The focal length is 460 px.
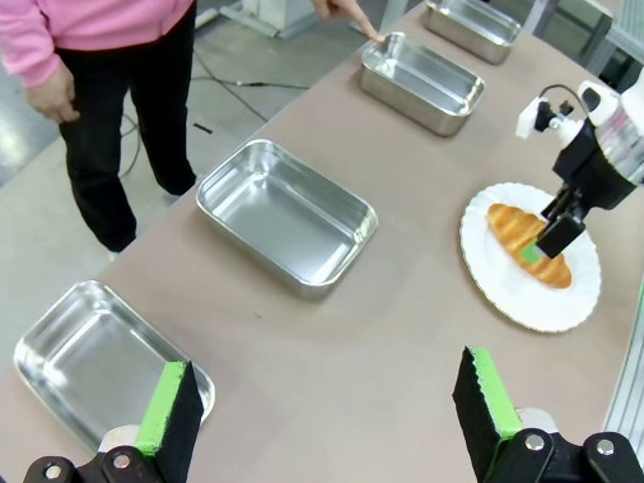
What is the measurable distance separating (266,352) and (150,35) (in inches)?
26.20

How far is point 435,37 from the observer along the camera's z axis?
81.0 centimetres

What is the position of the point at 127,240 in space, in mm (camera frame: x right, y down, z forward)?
(-626, -5, 1404)

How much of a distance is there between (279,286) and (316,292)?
0.163ft

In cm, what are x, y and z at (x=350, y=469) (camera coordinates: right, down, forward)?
(3.1, 22.5, 42.0)

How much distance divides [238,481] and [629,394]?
67.2 cm

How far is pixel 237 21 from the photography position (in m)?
2.20

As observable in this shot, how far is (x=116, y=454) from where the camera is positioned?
9.0 cm

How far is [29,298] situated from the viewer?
134.6 cm

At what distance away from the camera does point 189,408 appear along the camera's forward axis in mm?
123

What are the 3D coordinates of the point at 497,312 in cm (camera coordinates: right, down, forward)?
(21.4, 8.6, 53.4)

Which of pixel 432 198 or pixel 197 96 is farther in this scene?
pixel 197 96

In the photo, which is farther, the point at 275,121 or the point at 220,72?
the point at 220,72

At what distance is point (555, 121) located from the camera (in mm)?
442

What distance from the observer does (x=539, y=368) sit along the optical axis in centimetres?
50.5

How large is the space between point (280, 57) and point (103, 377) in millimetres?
1952

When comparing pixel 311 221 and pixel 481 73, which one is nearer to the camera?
pixel 311 221

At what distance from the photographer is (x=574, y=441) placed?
463mm

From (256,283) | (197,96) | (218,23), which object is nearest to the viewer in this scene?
(256,283)

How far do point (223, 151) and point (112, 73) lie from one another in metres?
0.93

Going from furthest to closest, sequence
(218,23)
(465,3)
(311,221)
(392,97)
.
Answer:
(218,23), (465,3), (392,97), (311,221)

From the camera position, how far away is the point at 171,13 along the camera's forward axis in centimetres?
78.1

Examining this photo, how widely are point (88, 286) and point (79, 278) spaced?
116.2cm
